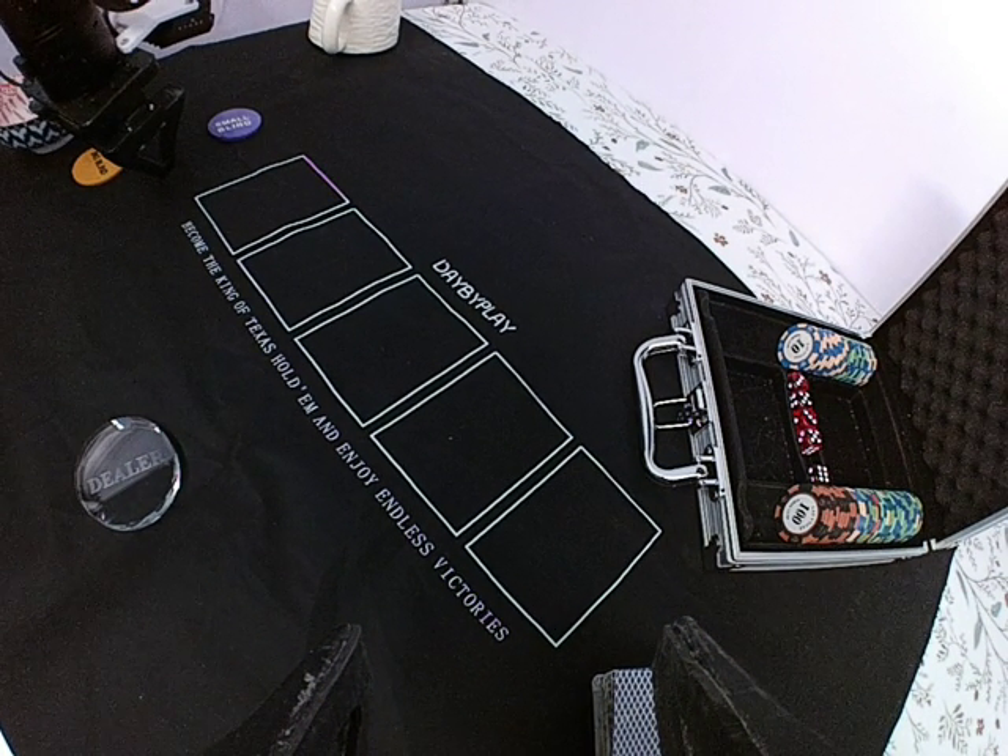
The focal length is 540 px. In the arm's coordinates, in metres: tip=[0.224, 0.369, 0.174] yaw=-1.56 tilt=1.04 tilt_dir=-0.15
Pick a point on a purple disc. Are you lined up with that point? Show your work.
Purple disc: at (237, 125)
Where the gripper would land, going straight down: (425, 671)
Error right in the picture ≈ -0.193 m
Error up in the picture ≈ 0.379 m
Picture right, in the arm's axes = (cos(yaw), sin(yaw)) = (cos(-1.56), sin(-1.56)) = (0.011, -1.000)
Picture up, in the arm's axes = (-sin(yaw), cos(yaw)) = (1.000, 0.011)
Move = error right × picture right + error up × picture up = -0.193 × (0.011, -1.000) + 0.379 × (1.000, 0.011) = (0.377, 0.197) m
Target = tip + move = (0.224, 0.369) + (0.377, 0.197) = (0.601, 0.566) m
Length of the move = √(0.377² + 0.197²) = 0.425 m
Lined up (within 0.02 m)? 0.425 ≥ 0.02, so no
